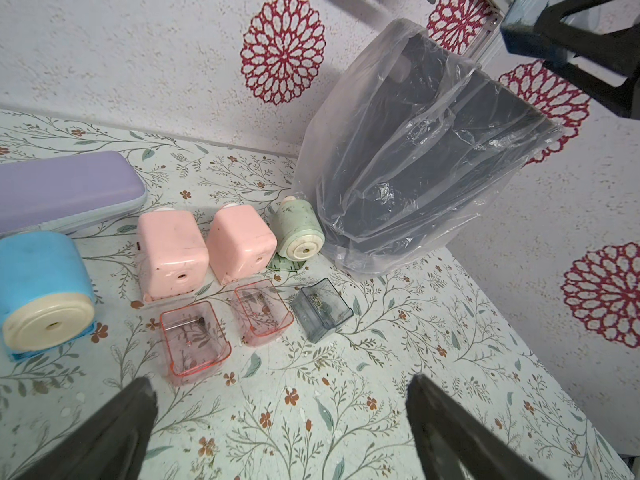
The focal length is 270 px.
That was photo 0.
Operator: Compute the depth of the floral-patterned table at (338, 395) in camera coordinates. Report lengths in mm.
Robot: about 303 mm
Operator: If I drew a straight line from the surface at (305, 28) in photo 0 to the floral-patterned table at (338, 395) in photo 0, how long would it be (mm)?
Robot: about 533 mm
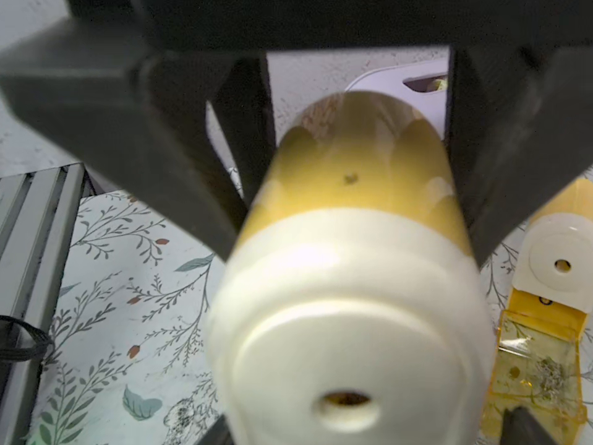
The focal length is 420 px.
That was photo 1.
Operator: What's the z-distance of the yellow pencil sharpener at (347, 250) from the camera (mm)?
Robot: about 55 mm
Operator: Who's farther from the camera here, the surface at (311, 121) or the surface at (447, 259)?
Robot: the surface at (311, 121)
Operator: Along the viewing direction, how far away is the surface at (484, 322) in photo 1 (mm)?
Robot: about 58 mm
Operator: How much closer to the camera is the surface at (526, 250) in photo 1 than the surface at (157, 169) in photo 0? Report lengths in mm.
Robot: 149 mm
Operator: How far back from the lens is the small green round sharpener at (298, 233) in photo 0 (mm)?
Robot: about 323 mm
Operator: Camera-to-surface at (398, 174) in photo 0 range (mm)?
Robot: about 325 mm
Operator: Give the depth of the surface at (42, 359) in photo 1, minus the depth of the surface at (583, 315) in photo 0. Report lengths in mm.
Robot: -301 mm
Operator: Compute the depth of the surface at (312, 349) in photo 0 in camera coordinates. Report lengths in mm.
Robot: about 321 mm
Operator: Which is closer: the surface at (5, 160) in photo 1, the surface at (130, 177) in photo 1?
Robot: the surface at (130, 177) in photo 1
